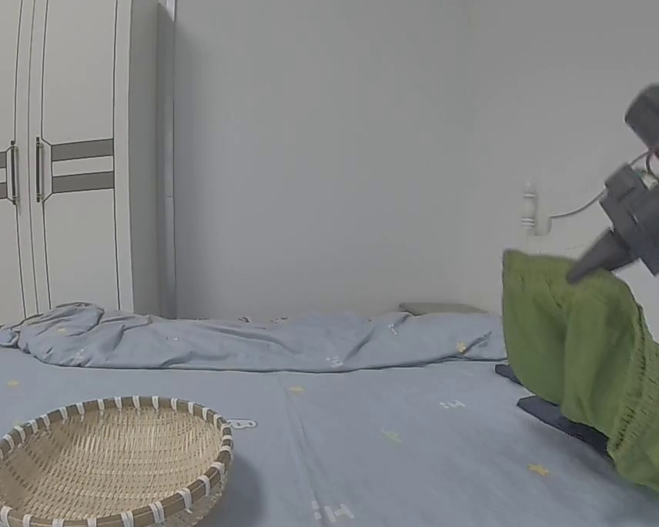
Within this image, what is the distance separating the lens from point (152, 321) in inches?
42.47

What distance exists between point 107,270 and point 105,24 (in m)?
0.92

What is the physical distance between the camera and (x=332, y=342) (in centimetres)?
97.0

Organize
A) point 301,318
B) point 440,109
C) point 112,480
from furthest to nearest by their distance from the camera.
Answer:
1. point 440,109
2. point 301,318
3. point 112,480

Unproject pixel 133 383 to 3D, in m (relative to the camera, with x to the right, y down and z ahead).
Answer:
(-0.393, 0.235, 0.713)

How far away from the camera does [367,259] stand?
2022 mm

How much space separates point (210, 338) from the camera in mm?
935

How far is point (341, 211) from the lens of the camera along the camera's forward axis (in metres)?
1.99

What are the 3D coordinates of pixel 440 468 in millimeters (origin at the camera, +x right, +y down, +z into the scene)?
(163, 268, 500)

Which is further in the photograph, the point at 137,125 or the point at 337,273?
the point at 337,273

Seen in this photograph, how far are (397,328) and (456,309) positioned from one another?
952 millimetres

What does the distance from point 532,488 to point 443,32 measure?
2.22m

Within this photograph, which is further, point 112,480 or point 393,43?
point 393,43

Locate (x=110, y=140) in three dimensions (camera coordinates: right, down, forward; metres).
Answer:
(-0.741, -0.467, 1.271)

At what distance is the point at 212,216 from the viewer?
1851mm

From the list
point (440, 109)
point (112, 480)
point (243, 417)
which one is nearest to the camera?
point (112, 480)

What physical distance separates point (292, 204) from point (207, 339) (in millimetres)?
1114

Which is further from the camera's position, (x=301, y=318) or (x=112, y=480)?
(x=301, y=318)

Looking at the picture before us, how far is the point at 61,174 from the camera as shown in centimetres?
123.3

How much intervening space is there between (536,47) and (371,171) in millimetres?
924

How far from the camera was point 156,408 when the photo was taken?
1.531ft

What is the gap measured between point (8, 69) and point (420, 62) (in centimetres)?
186.2

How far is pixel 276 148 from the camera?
190.5cm
